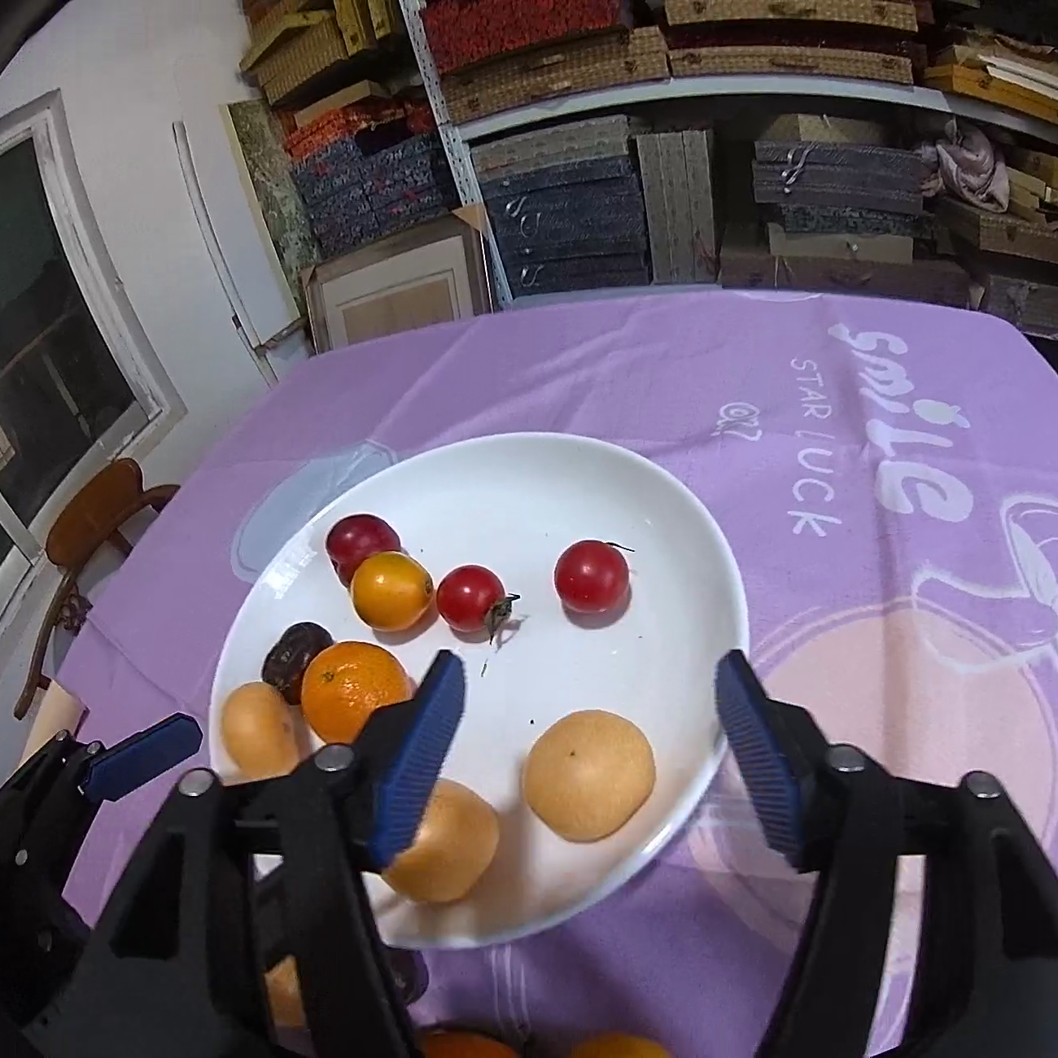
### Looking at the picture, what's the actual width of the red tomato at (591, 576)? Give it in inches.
1.2 inches.

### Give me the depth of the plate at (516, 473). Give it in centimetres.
27.6 centimetres.

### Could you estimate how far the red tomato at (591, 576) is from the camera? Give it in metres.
0.199 metres.

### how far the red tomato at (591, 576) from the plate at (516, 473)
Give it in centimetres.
10.2 centimetres.

